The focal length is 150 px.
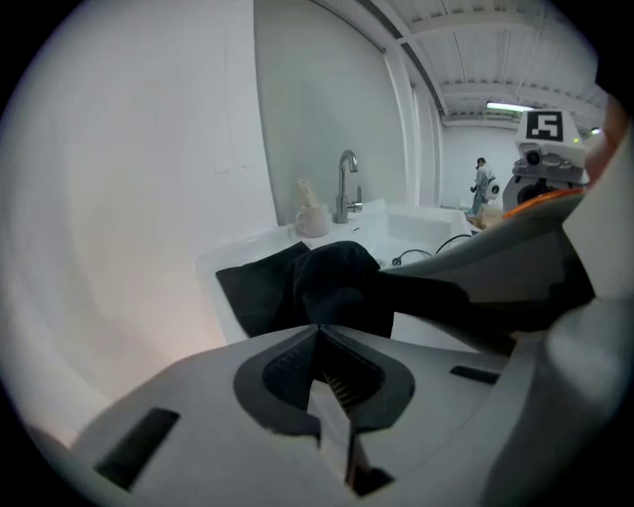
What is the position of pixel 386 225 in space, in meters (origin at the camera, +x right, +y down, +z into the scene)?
(0.358, -0.139, 0.720)

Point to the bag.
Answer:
(263, 291)

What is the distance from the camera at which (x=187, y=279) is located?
0.32 metres

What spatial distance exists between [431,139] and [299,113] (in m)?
2.46

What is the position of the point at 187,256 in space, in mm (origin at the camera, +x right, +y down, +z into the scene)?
(-324, 12, 307)

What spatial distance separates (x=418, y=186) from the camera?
141.1 cm

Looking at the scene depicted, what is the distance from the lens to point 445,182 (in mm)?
2715

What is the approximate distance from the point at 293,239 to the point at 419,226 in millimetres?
577

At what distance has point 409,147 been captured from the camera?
1225mm

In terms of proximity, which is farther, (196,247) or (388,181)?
(388,181)

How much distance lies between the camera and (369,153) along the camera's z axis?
0.93m

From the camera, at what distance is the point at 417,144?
3.999 ft

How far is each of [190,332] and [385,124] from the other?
181.6 cm

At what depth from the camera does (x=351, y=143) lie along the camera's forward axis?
777mm

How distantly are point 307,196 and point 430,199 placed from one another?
2.57m

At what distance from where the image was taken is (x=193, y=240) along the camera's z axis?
0.31m

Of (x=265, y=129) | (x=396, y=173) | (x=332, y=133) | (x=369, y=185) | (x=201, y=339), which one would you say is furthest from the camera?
(x=396, y=173)

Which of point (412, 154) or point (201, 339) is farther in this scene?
point (412, 154)
